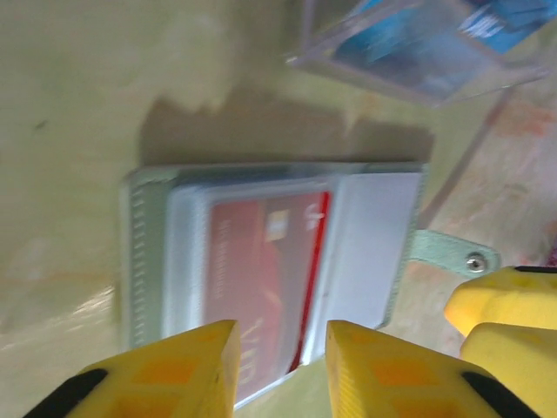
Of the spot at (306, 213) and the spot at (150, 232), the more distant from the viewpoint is the spot at (306, 213).
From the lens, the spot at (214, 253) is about 10.6 cm away.
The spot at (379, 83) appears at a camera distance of 13.8 cm.
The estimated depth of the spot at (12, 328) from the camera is 8.7 cm.
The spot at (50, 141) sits 7.9 cm from the camera.
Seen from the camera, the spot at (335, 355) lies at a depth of 8.0 cm.
